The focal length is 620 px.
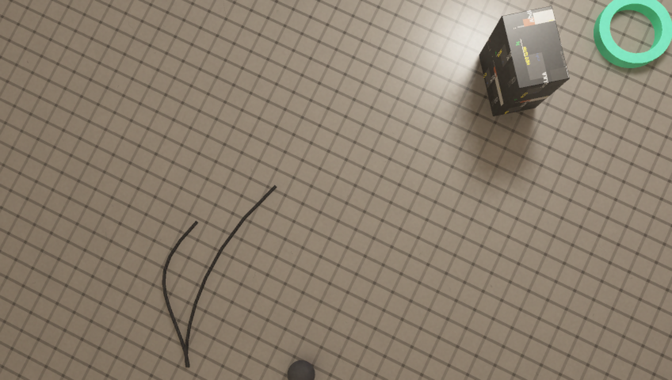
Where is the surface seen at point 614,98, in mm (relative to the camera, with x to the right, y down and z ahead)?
(416, -137, 933)

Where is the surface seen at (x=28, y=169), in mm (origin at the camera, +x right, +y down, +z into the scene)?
(-471, -32, 958)

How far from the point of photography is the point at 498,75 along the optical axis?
2.835ft

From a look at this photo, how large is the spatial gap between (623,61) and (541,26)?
207 mm

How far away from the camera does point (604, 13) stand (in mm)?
923

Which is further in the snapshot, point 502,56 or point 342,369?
point 342,369

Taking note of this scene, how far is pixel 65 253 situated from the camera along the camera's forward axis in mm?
941

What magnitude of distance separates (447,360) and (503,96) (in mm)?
384

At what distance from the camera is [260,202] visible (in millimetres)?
933

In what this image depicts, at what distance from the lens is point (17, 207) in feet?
3.123

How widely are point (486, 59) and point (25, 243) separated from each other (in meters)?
0.740

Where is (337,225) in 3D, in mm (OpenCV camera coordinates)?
(3, 52, 930)

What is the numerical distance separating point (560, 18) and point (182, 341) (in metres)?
0.745

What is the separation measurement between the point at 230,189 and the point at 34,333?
361mm

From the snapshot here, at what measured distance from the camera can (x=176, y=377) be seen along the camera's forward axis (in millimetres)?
915

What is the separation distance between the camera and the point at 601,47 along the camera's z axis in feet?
3.048

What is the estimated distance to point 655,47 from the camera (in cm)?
91.5

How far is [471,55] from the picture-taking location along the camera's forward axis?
0.949m

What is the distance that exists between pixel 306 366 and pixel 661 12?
2.394 feet
